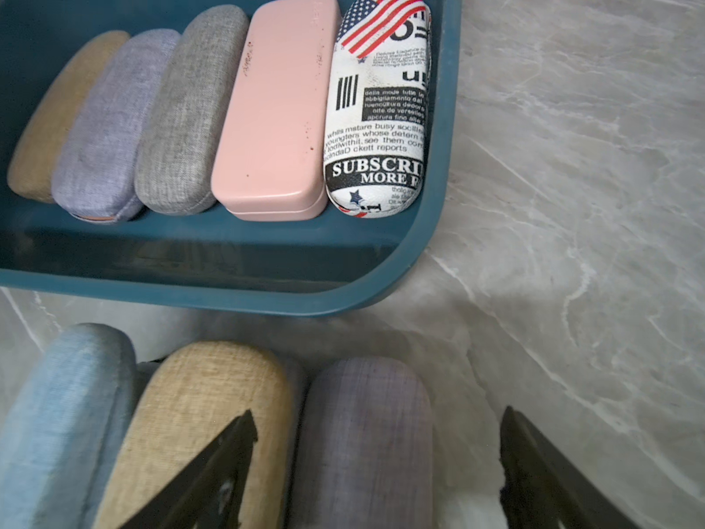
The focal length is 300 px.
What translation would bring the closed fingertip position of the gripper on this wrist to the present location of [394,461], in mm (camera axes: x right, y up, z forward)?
(11, -23, 24)

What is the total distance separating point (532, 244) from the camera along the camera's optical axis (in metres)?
0.163

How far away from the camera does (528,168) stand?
0.579 ft

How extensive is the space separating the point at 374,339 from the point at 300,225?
8.5 cm

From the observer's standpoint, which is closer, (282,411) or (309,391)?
(282,411)

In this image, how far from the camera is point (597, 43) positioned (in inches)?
7.46

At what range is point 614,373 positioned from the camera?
136 mm

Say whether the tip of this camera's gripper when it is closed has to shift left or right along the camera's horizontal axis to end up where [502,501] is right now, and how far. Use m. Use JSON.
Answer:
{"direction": "right", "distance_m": 0.052}

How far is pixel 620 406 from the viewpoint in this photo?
0.132 m

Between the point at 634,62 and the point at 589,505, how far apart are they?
0.245 meters

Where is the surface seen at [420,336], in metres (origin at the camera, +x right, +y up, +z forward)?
(0.038, -0.038, 0.164)

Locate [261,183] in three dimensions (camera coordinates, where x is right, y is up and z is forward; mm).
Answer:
(-53, 44, 177)

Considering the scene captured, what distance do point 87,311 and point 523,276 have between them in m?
0.298

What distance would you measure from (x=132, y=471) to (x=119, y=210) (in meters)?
0.170

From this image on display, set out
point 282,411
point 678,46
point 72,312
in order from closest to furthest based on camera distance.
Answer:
1. point 282,411
2. point 678,46
3. point 72,312

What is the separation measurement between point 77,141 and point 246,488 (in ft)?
0.808

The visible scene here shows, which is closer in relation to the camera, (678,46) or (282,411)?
(282,411)

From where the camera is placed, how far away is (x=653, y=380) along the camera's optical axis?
0.132 meters

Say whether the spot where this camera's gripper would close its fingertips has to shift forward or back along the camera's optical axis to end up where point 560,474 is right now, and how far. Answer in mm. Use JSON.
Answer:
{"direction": "back", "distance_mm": 30}

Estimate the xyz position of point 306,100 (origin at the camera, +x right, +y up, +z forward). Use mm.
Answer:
(-28, 97, 189)

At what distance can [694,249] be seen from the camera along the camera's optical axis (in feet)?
0.466

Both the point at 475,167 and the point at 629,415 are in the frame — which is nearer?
the point at 629,415

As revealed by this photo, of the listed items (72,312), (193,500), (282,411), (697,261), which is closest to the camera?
(193,500)

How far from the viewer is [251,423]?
0.097 meters

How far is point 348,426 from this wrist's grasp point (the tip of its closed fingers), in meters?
0.037

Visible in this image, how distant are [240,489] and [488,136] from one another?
0.692 ft

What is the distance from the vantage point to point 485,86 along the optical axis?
20.2 centimetres
